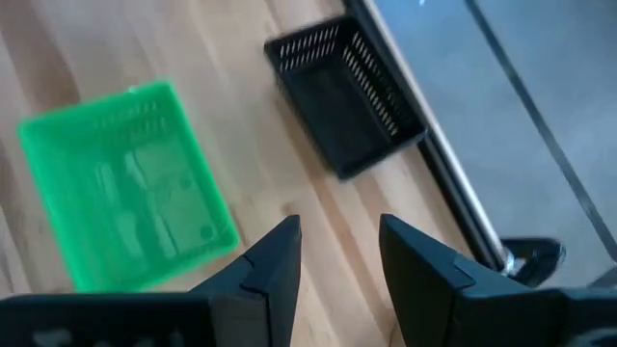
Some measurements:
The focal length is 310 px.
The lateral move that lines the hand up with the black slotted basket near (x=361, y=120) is 0.045 m to the right.
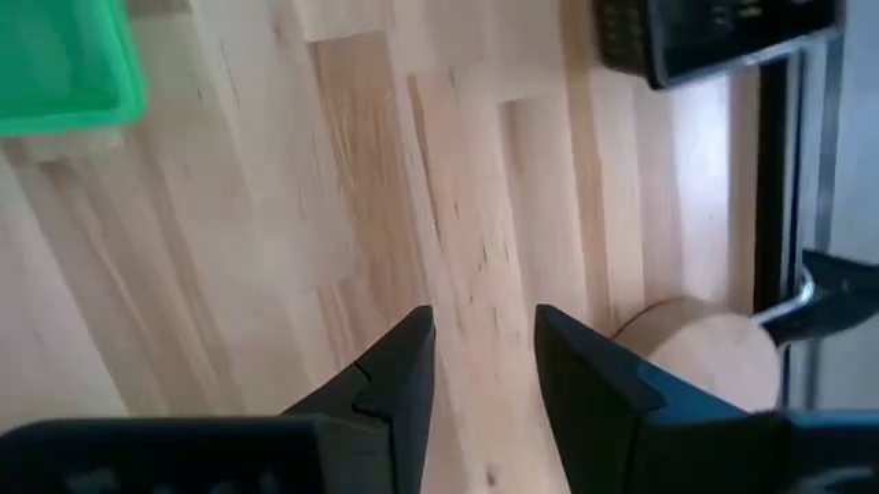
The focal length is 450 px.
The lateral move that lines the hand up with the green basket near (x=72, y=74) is 0.133 m to the left.
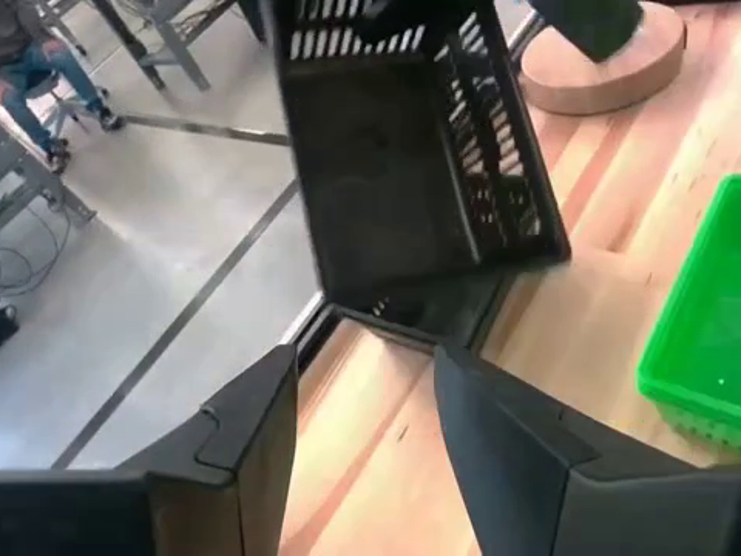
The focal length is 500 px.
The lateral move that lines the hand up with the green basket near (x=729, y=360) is 0.233 m to the right.
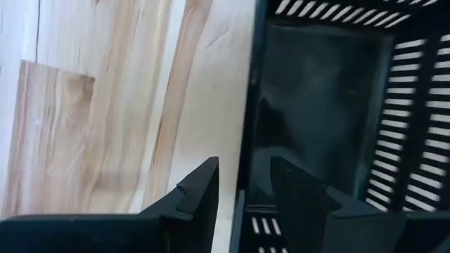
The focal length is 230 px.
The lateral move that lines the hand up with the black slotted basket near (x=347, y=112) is 0.075 m to the right.
